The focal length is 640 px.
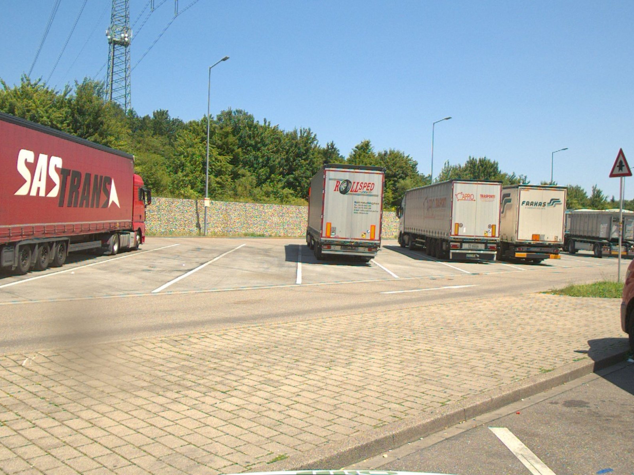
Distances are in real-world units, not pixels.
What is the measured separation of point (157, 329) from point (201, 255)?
19059 millimetres

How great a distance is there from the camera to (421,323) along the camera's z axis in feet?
32.2

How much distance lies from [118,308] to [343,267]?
46.8 ft

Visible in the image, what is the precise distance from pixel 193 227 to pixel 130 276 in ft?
96.6

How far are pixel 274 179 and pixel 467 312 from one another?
4677cm

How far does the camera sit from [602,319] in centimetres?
1100

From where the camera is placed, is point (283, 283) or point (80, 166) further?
point (80, 166)

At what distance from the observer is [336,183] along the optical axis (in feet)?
87.3

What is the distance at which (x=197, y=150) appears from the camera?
51246 mm

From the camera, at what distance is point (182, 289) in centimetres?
1620

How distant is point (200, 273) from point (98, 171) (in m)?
5.98

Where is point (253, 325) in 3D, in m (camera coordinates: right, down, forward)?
(-0.89, 1.18, 8.99)

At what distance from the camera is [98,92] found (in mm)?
46743

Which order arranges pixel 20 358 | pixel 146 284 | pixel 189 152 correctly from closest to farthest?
pixel 20 358, pixel 146 284, pixel 189 152

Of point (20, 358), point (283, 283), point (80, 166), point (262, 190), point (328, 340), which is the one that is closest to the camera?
point (20, 358)

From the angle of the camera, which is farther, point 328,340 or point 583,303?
point 583,303

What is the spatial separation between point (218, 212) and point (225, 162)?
18.1 feet

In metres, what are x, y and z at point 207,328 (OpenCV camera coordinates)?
(-1.65, 1.31, 9.60)

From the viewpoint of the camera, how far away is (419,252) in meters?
39.5

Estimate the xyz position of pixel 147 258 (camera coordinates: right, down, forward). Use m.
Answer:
(-6.70, 0.79, 25.32)

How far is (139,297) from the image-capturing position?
14.4 metres

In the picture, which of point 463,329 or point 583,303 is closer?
point 463,329

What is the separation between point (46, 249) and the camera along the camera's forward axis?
62.6 ft
